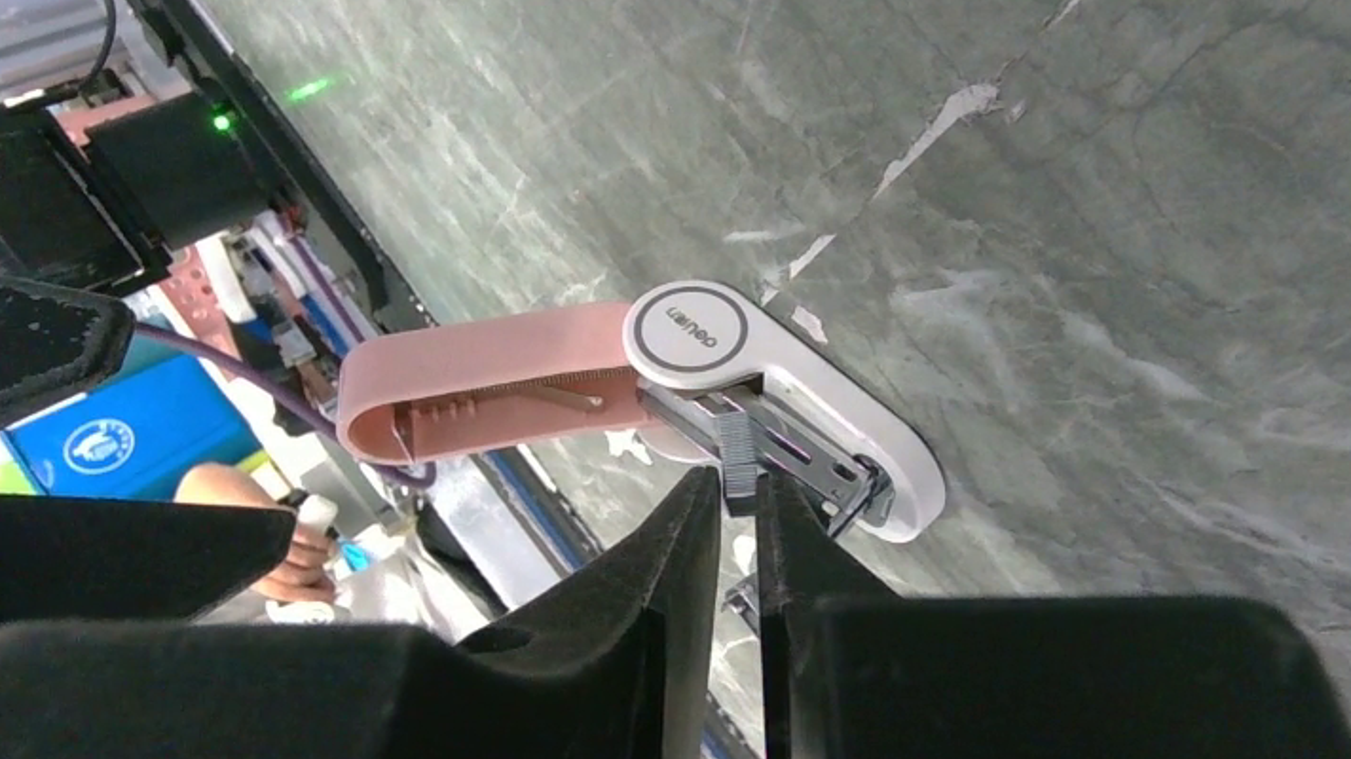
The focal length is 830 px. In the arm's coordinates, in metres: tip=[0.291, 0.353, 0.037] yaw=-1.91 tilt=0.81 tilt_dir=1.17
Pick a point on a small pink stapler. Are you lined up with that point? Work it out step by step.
Small pink stapler: at (682, 361)
Where the gripper would land, going straight down: (788, 448)
Gap right in the picture ≈ -0.020 m
Gap up in the picture ≈ 0.014 m
Picture right, in the arm's axes = (cos(yaw), sin(yaw)) = (cos(-1.91), sin(-1.91)) = (-0.333, -0.943)
Picture up, in the arm's axes = (-sin(yaw), cos(yaw)) = (0.943, -0.333)
Move = gap right × picture right + gap up × picture up = -0.020 × (-0.333, -0.943) + 0.014 × (0.943, -0.333) = (0.020, 0.014) m
New position = tip + move = (0.291, 0.353) + (0.020, 0.014) = (0.311, 0.367) m
Length of the move = √(0.020² + 0.014²) = 0.024 m
Lined up (within 0.02 m)? 0.024 ≥ 0.02, so no
